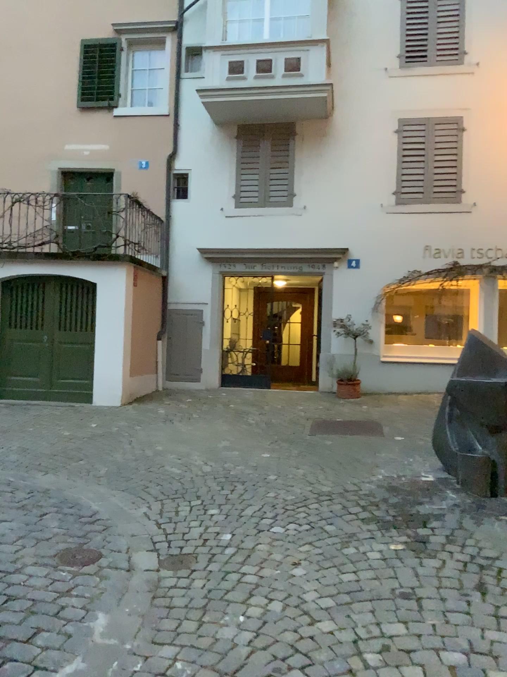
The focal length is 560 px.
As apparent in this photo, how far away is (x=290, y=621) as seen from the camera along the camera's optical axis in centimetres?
252

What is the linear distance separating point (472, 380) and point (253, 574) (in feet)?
7.22

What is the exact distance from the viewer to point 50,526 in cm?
371

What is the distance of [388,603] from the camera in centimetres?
263

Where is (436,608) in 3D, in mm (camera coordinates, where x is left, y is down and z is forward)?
(-840, 1269, 2574)

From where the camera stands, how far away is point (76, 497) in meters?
4.32

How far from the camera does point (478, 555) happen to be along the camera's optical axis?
3096 millimetres

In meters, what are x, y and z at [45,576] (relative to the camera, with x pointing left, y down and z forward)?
(1.10, 1.29, 2.96)

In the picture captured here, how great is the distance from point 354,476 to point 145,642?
2.57 metres

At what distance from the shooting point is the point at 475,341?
4680 millimetres

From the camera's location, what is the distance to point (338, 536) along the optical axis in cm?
343

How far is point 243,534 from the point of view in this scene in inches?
141

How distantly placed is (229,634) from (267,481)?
2219 mm

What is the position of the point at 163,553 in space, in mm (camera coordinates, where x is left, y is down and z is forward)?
(530, 1321, 3352)

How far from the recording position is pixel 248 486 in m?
4.55
